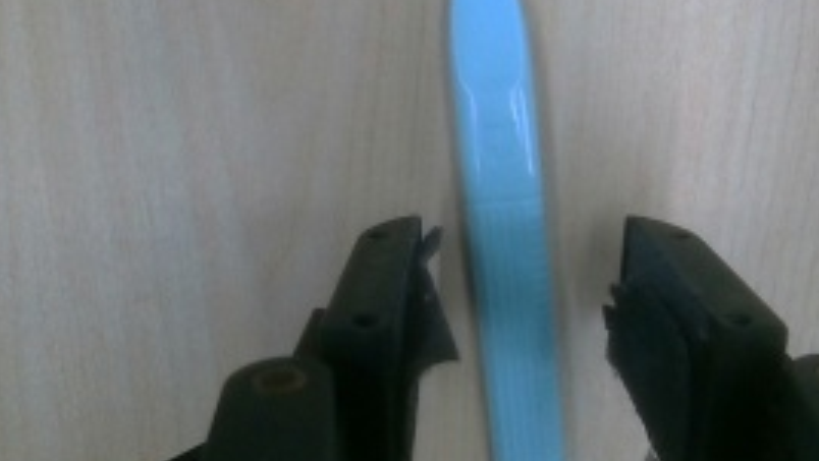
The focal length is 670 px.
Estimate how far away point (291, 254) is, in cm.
12.3
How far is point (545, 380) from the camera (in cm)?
12.4
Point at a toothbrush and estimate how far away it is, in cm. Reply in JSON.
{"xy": [490, 44], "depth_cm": 10.8}
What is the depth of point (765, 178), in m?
0.115
